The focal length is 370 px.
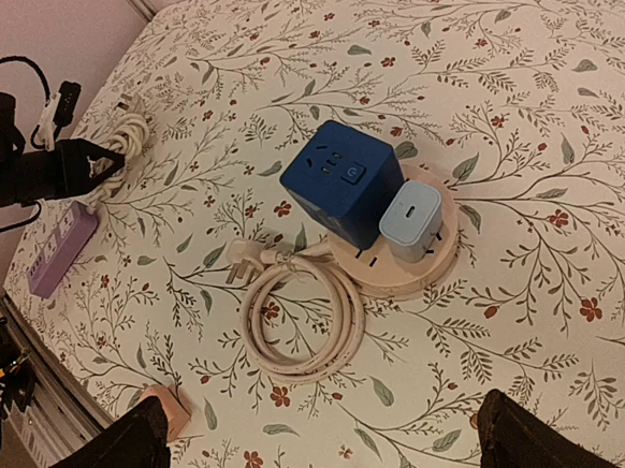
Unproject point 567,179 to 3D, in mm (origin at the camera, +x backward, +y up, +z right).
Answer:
(-251, 45, 211)

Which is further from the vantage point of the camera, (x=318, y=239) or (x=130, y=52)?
(x=130, y=52)

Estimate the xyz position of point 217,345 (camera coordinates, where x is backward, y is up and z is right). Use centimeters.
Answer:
(-31.6, -10.1, -8.7)

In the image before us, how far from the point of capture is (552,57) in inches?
11.59

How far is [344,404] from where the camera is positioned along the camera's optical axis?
0.845ft

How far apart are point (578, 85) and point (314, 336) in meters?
0.345

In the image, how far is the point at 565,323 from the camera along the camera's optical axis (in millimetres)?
216

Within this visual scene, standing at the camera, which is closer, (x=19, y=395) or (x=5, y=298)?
(x=19, y=395)

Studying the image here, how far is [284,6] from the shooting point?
0.492m

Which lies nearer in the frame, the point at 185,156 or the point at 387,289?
the point at 387,289

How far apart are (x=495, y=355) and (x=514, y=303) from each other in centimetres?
4.1

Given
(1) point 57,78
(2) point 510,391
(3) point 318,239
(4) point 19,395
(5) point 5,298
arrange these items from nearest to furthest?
(2) point 510,391 < (3) point 318,239 < (4) point 19,395 < (5) point 5,298 < (1) point 57,78

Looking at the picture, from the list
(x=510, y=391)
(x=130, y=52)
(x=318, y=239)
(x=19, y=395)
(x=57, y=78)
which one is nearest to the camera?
(x=510, y=391)

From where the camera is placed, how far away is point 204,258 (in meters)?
0.359

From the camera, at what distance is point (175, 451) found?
0.953ft

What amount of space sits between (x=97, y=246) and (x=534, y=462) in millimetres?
512

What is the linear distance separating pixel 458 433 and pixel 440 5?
0.455 m

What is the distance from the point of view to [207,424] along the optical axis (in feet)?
0.951

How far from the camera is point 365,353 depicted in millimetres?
267

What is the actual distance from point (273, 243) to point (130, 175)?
27.1 cm

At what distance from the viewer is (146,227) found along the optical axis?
0.412 meters

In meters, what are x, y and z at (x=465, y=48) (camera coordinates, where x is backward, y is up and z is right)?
(-0.337, 0.200, 0.164)

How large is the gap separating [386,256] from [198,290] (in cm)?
19.1
